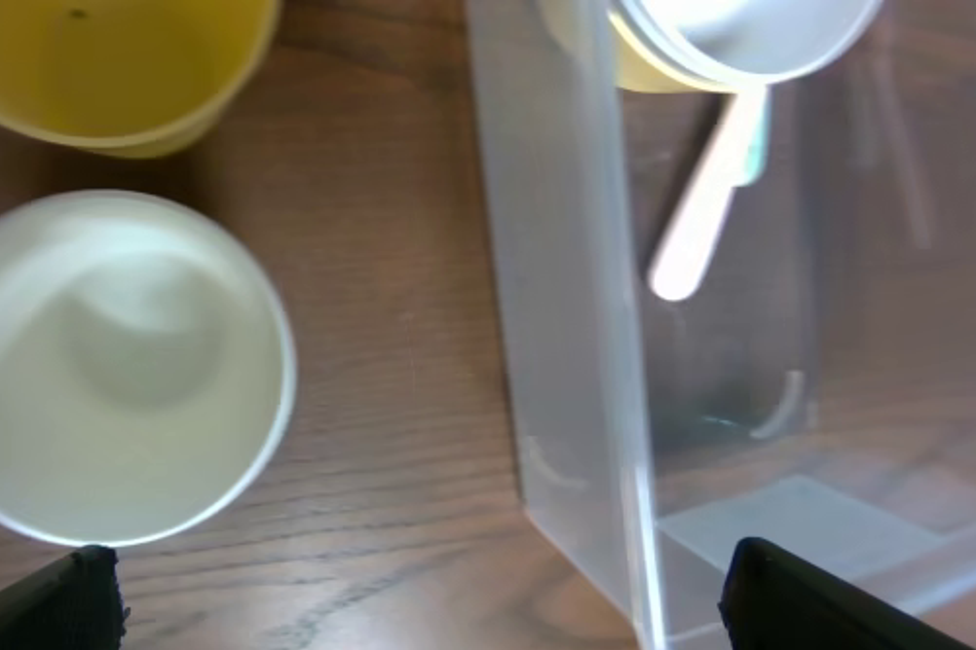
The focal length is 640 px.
Claim one: the white utensil handle at (692, 232) sits left of the yellow cup at (108, 76). Claim two: the white utensil handle at (692, 232) sits right of the yellow cup at (108, 76). Which claim is true, the second claim or the first claim?
The second claim.
To drag the white utensil handle at (692, 232) away from the centre of the photo, which way should it be pulled, left or right?
Right.
Would panning the wrist camera slightly left bring the yellow cup at (108, 76) nearer the image centre?
Yes.
